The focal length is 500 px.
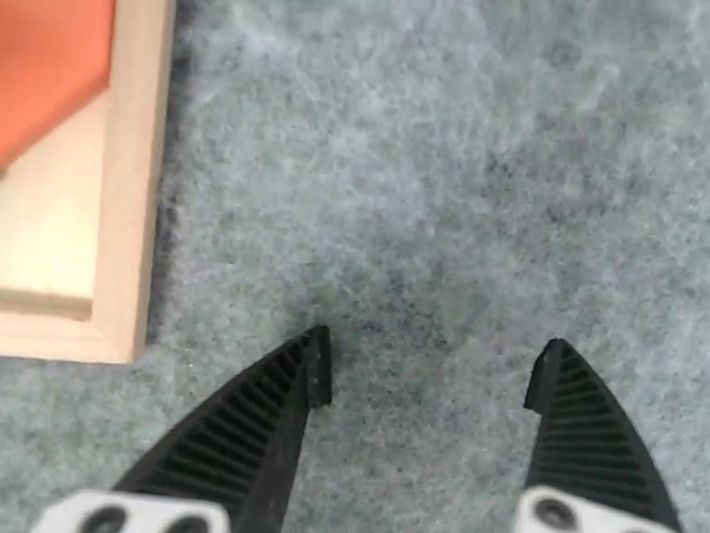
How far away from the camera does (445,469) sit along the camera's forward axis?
133 mm

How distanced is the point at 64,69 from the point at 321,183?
0.056m

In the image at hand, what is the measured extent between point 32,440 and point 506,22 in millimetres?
147

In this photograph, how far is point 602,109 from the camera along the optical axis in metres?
0.124

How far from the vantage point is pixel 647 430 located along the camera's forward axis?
0.462 ft

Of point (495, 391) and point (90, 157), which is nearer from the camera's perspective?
point (90, 157)

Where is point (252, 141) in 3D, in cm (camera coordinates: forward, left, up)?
(11.3, 2.6, 2.8)

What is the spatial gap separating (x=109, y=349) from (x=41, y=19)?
0.222ft

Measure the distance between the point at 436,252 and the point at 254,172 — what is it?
0.155 feet

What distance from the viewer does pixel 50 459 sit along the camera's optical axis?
118mm

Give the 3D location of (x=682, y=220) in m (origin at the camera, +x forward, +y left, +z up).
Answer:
(0.132, -0.083, 0.012)

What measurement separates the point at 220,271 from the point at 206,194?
0.018 m

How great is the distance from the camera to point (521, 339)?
130 millimetres

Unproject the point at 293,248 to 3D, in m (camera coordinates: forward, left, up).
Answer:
(0.118, 0.017, 0.005)

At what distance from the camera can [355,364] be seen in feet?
0.409

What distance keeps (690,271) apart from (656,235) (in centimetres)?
1.5

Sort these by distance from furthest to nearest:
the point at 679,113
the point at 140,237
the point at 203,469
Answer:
the point at 679,113 > the point at 140,237 > the point at 203,469

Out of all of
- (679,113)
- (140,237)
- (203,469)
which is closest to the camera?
(203,469)

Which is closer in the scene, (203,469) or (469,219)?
(203,469)

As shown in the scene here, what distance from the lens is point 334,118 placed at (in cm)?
11.4

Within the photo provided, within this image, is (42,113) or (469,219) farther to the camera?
(469,219)

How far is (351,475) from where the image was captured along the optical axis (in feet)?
0.424

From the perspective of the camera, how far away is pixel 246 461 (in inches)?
3.40
